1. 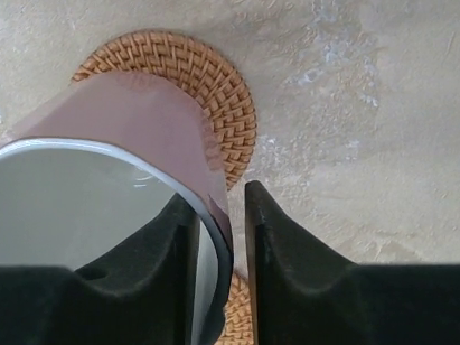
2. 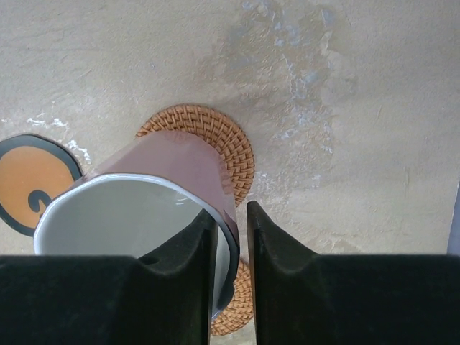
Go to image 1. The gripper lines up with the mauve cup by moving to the left.
